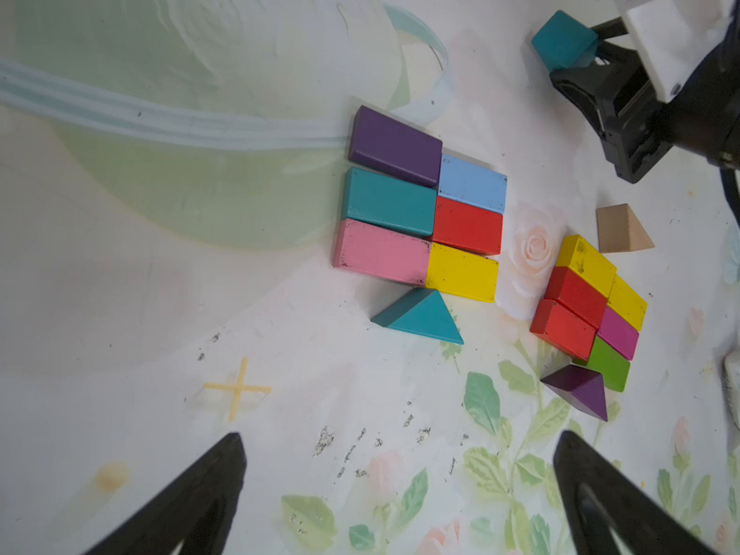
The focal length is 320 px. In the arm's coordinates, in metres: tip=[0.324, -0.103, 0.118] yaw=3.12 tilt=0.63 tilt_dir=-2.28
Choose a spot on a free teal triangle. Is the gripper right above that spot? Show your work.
Free teal triangle: at (418, 314)
Where the gripper would land: (329, 361)
Gap right in the picture ~ 0.048 m
Gap up in the picture ~ 0.027 m
Picture right, in the arm's axes = (cos(yaw), sin(yaw)) = (cos(3.12), sin(3.12)) = (-1.000, 0.022)
Picture up, in the arm's axes = (-sin(yaw), cos(yaw)) = (-0.022, -1.000)
Move = gap right * picture right + gap up * picture up = 0.048 * (-1.000, 0.022) + 0.027 * (-0.022, -1.000) = (-0.049, -0.026) m
Goal = tip + move = (0.324, -0.103) + (-0.049, -0.026) = (0.275, -0.129) m
Distance to move = sqrt((-0.049)**2 + (-0.026)**2) = 0.055 m
Lined up (within 0.02 m)? 0.055 >= 0.02, so no
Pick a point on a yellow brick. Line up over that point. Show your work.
Yellow brick: at (462, 273)
Where the gripper would land: (329, 361)
Gap right in the picture ~ 0.091 m
Gap up in the picture ~ 0.050 m
Picture right, in the arm's axes = (cos(yaw), sin(yaw)) = (cos(3.12), sin(3.12)) = (-1.000, 0.022)
Picture up, in the arm's axes = (-sin(yaw), cos(yaw)) = (-0.022, -1.000)
Move = gap right * picture right + gap up * picture up = 0.091 * (-1.000, 0.022) + 0.050 * (-0.022, -1.000) = (-0.092, -0.048) m
Goal = tip + move = (0.324, -0.103) + (-0.092, -0.048) = (0.232, -0.151) m
Distance to move = sqrt((-0.092)**2 + (-0.048)**2) = 0.104 m
Lined up before moving (within 0.02 m)? 0.104 >= 0.02, so no
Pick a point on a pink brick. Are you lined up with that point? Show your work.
Pink brick: at (374, 251)
Where the gripper would land: (329, 361)
Gap right in the picture ~ 0.026 m
Gap up in the picture ~ 0.063 m
Picture right, in the arm's axes = (cos(yaw), sin(yaw)) = (cos(3.12), sin(3.12)) = (-1.000, 0.022)
Picture up, in the arm's axes = (-sin(yaw), cos(yaw)) = (-0.022, -1.000)
Move = gap right * picture right + gap up * picture up = 0.026 * (-1.000, 0.022) + 0.063 * (-0.022, -1.000) = (-0.027, -0.062) m
Goal = tip + move = (0.324, -0.103) + (-0.027, -0.062) = (0.297, -0.165) m
Distance to move = sqrt((-0.027)**2 + (-0.062)**2) = 0.068 m
Lined up (within 0.02 m)? 0.068 >= 0.02, so no
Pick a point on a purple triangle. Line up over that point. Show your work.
Purple triangle: at (575, 383)
Where the gripper would land: (329, 361)
Gap right in the picture ~ 0.197 m
Gap up in the picture ~ -0.035 m
Picture right, in the arm's axes = (cos(yaw), sin(yaw)) = (cos(3.12), sin(3.12)) = (-1.000, 0.022)
Picture up, in the arm's axes = (-sin(yaw), cos(yaw)) = (-0.022, -1.000)
Move = gap right * picture right + gap up * picture up = 0.197 * (-1.000, 0.022) + (-0.035) * (-0.022, -1.000) = (-0.196, 0.039) m
Goal = tip + move = (0.324, -0.103) + (-0.196, 0.039) = (0.128, -0.064) m
Distance to move = sqrt((-0.196)**2 + 0.039**2) = 0.200 m
Lined up before moving (within 0.02 m)? 0.200 >= 0.02, so no
